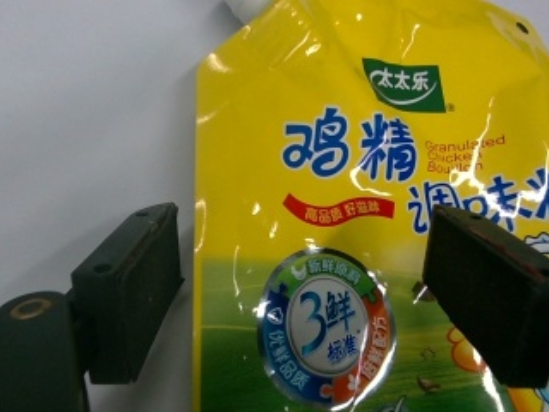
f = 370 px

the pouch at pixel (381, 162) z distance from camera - 12.3 cm
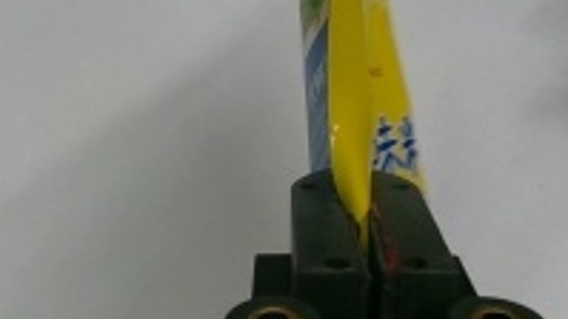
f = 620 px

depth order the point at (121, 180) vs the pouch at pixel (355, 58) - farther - the point at (121, 180)
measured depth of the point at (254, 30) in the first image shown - 11.6 cm
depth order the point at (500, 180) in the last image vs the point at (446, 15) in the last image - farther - the point at (446, 15) in the last image
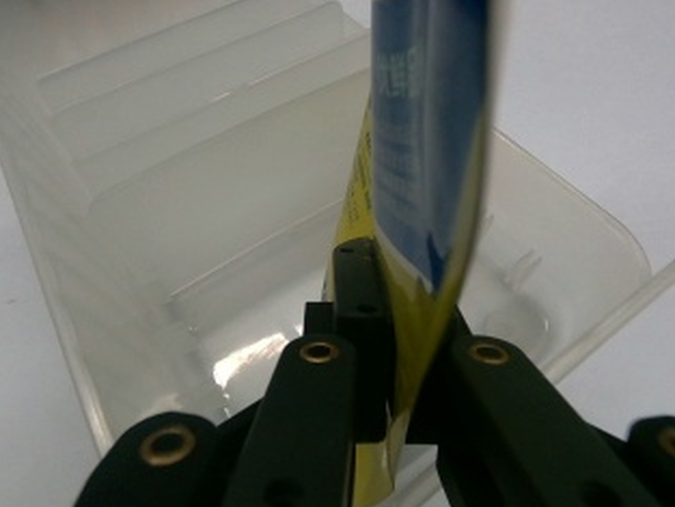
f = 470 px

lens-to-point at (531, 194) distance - 21.9 cm
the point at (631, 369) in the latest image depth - 17.2 cm
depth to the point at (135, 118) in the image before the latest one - 28.0 cm
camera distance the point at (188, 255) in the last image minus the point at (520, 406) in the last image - 13.8 cm
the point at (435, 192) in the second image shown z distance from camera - 27.2 cm
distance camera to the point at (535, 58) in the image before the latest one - 31.6 cm
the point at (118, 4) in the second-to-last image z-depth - 31.4 cm
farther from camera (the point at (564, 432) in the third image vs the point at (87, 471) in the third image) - the point at (87, 471) in the third image
